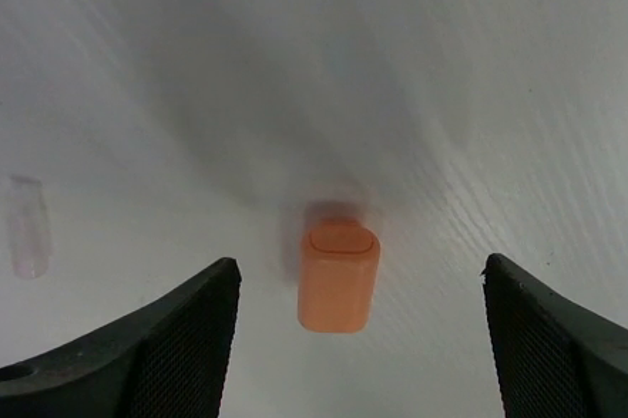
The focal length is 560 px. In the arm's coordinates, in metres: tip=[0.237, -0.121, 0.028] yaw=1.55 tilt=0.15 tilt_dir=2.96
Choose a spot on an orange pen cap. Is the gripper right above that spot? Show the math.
Orange pen cap: pixel (338, 276)
Spot straight below the gripper: (356, 231)
Gap right in the picture ≈ -0.006 m
Gap up in the picture ≈ -0.011 m
Picture right, in the arm's axes = (cos(yaw), sin(yaw)) = (cos(1.55), sin(1.55)) = (0.021, 1.000)
Picture up, in the arm's axes = (-sin(yaw), cos(yaw)) = (-1.000, 0.021)
Move = gap right * picture right + gap up * picture up = -0.006 * (0.021, 1.000) + (-0.011) * (-1.000, 0.021) = (0.011, -0.006) m
Target = tip + move = (0.237, -0.121) + (0.011, -0.006) = (0.248, -0.127) m
Distance to move = sqrt(0.011^2 + (-0.006)^2) = 0.013 m
Lined up (within 0.02 m)? 0.013 < 0.02, so yes
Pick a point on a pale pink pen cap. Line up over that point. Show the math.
Pale pink pen cap: pixel (27, 229)
Spot straight below the gripper: (356, 231)
Gap right in the picture ≈ -0.102 m
Gap up in the picture ≈ -0.007 m
Picture right, in the arm's axes = (cos(yaw), sin(yaw)) = (cos(1.55), sin(1.55)) = (0.021, 1.000)
Picture up, in the arm's axes = (-sin(yaw), cos(yaw)) = (-1.000, 0.021)
Move = gap right * picture right + gap up * picture up = -0.102 * (0.021, 1.000) + (-0.007) * (-1.000, 0.021) = (0.005, -0.102) m
Target = tip + move = (0.237, -0.121) + (0.005, -0.102) = (0.242, -0.223) m
Distance to move = sqrt(0.005^2 + (-0.102)^2) = 0.102 m
Lined up to begin with (within 0.02 m)? 0.102 >= 0.02, so no
